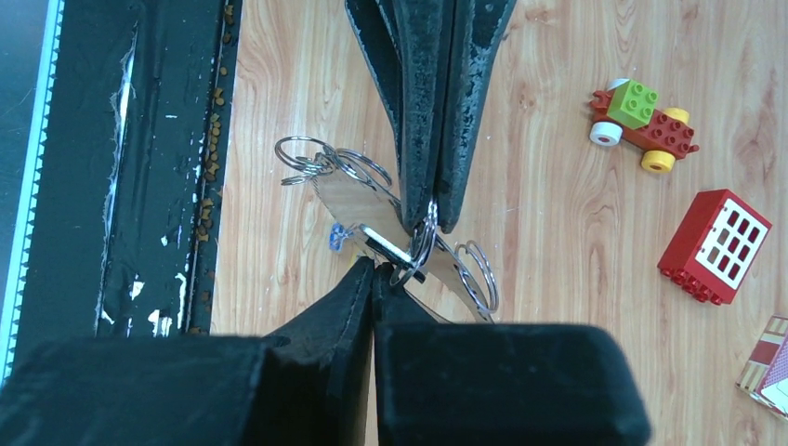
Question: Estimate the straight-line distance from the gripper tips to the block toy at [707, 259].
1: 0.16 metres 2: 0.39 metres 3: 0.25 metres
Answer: 2: 0.39 metres

